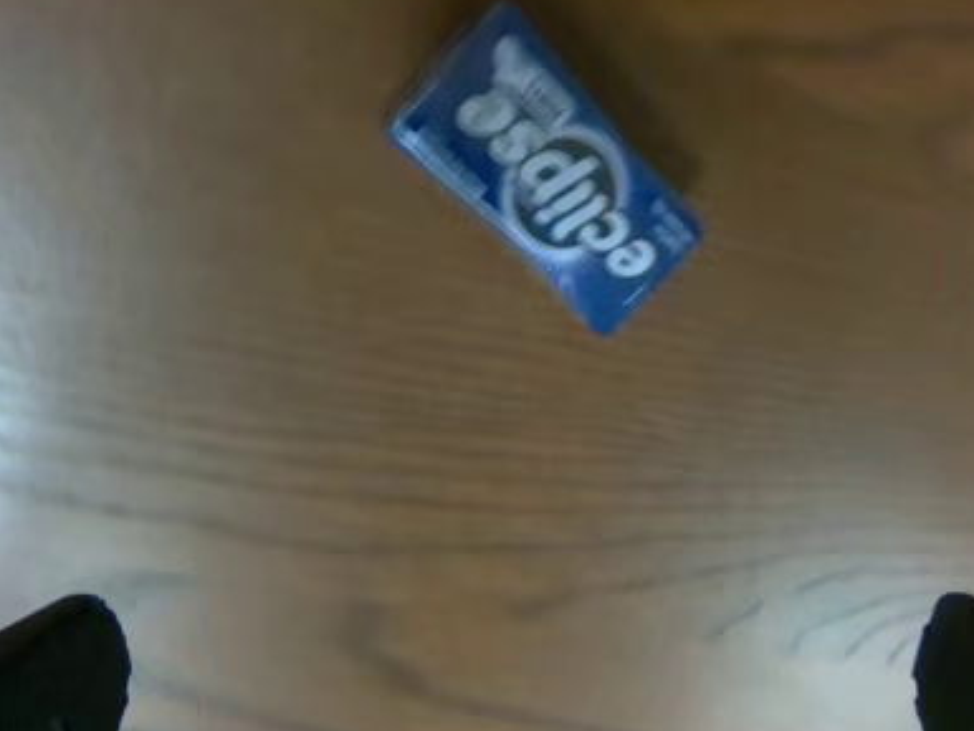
(1) In the wrist-mounted camera's picture, how far above or below the tool's aim does the blue wrapper appear in centimeters? Tell me briefly.
Solution: 4.2 centimetres up relative to the gripper axis.
(2) What forward advance puts the fingertips level with the blue wrapper in centimeters? Tell me briefly.
Solution: Approx. 11.7 centimetres.
(3) What side-to-side motion aligns the claw with the blue wrapper in centimeters? Tell me briefly.
Solution: Close to 0.3 centimetres left.
